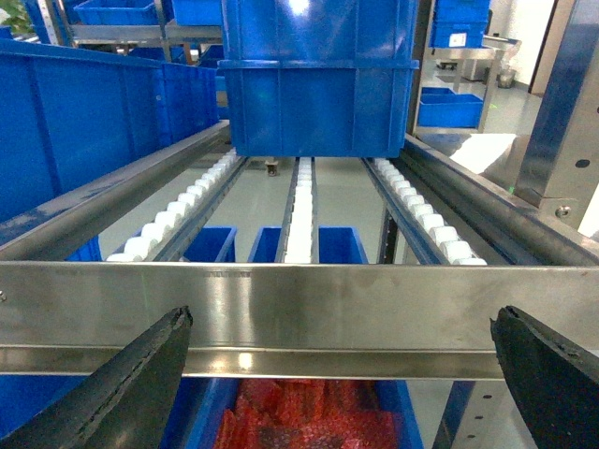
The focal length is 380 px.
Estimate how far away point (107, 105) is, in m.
0.537
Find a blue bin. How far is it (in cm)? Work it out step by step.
Location: (292, 108)
Edge pixels: (229, 108), (407, 109)
Size in the image = √((407 − 229)² + (109 − 108)²) = 178 px
Actual size ≈ 32.2 cm
Depth = focal length × actual size / size in the image = 380 × 32.2 / 178 = 68.7 cm
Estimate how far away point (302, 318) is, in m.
0.264
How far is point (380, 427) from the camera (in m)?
0.669
